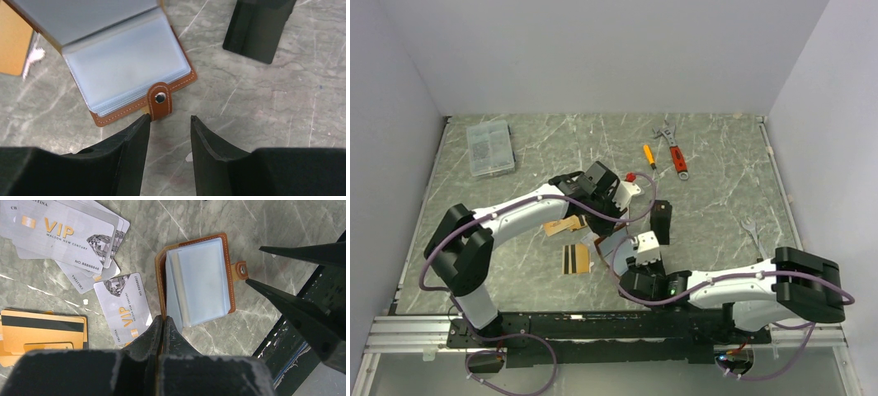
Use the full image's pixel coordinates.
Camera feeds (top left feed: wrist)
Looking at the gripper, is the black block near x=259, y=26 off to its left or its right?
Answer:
Right, no doubt.
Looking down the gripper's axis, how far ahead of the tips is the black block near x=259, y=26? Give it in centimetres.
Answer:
Something like 8.9 centimetres.
